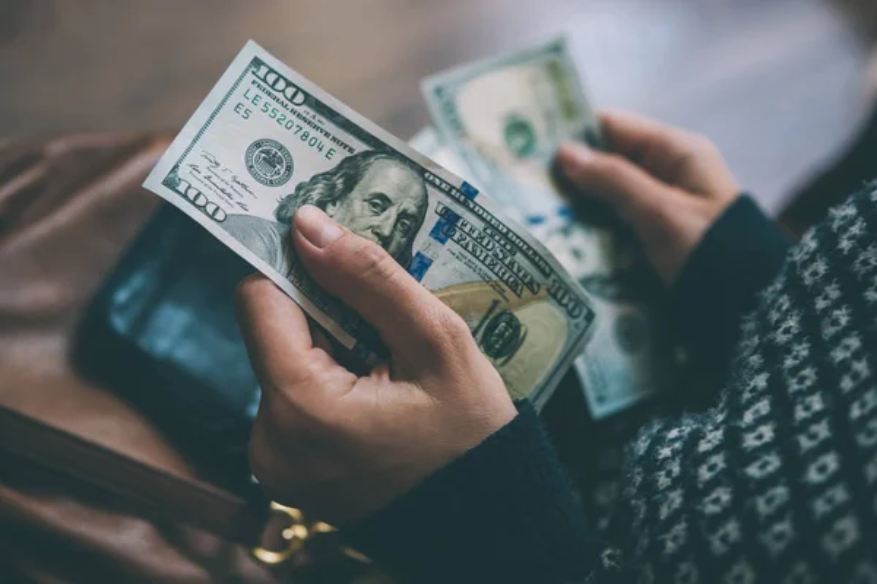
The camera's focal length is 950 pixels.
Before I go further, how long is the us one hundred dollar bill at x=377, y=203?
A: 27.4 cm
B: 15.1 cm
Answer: B
